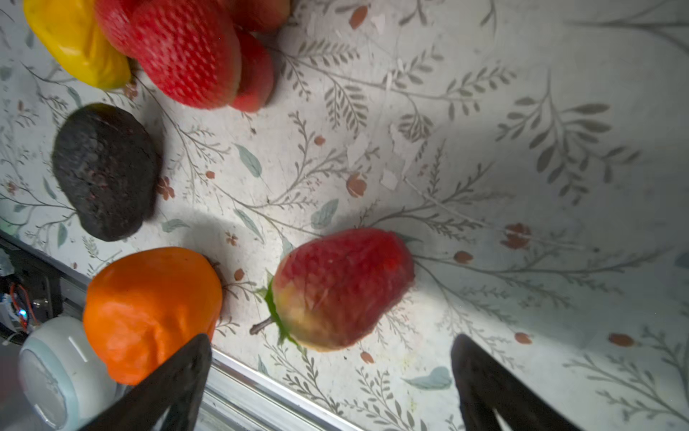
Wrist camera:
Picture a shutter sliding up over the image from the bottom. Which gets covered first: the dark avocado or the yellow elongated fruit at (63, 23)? the dark avocado
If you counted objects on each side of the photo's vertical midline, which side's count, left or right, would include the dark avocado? left
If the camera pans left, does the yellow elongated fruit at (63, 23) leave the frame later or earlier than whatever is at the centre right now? later
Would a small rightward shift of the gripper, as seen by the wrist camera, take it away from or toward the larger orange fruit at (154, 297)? away from
